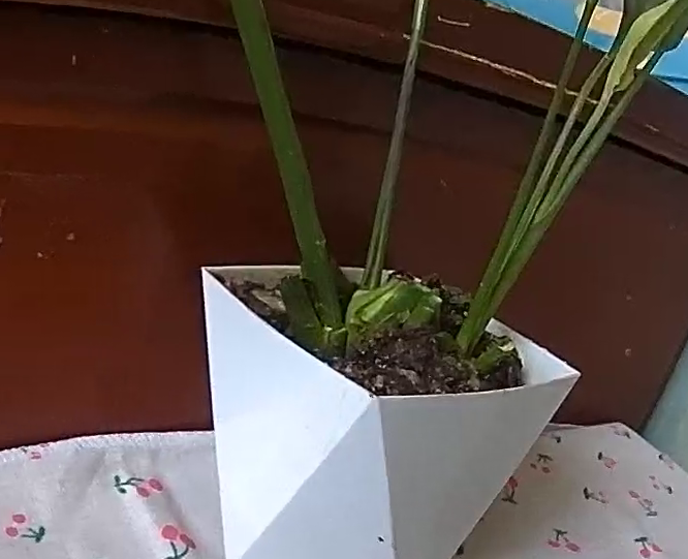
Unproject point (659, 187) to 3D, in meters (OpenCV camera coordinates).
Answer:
(0.147, -0.049, 0.342)

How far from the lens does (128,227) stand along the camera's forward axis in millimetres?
228

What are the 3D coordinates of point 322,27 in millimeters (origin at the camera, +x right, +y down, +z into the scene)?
(-4, -73, 214)

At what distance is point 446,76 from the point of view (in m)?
0.246

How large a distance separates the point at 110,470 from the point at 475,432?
12.4cm

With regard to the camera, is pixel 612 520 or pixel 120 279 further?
pixel 612 520

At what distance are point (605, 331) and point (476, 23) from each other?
0.631 feet

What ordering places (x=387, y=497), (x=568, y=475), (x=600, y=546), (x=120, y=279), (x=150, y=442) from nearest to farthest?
(x=387, y=497) → (x=120, y=279) → (x=150, y=442) → (x=600, y=546) → (x=568, y=475)

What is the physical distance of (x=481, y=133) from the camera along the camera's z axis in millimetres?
276

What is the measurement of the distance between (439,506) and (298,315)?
0.211 feet

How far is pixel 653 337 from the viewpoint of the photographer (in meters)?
0.398

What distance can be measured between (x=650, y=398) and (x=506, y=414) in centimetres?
26.2

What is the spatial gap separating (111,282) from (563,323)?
8.43 inches

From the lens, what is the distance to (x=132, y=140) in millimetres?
216

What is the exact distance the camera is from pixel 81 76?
0.200m

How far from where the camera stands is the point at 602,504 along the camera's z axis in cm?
31.9

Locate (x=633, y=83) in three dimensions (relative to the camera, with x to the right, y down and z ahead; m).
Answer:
(0.082, -0.059, 0.205)

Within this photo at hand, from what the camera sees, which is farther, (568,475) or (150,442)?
(568,475)

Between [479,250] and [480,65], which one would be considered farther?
[479,250]

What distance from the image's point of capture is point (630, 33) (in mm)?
198

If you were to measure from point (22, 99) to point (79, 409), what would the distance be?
107 millimetres

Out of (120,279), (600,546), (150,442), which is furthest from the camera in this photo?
(600,546)

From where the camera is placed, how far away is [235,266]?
25.4 cm
